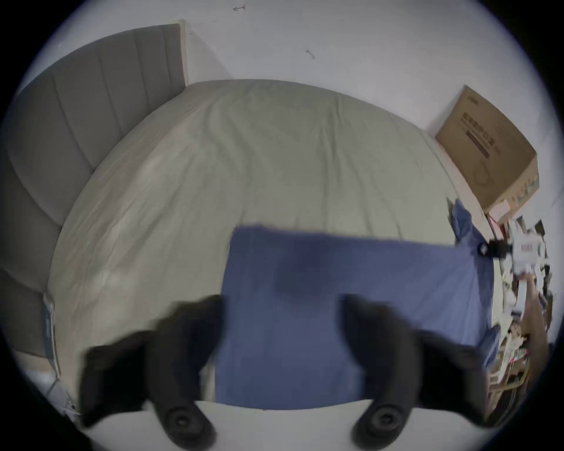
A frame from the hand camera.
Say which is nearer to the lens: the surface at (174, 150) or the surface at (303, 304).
the surface at (303, 304)
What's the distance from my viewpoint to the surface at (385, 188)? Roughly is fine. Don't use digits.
twenty-eight centimetres
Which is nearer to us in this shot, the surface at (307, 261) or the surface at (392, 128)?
the surface at (307, 261)
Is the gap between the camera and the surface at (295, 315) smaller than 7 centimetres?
no
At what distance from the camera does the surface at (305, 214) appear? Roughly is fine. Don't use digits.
twenty-two centimetres
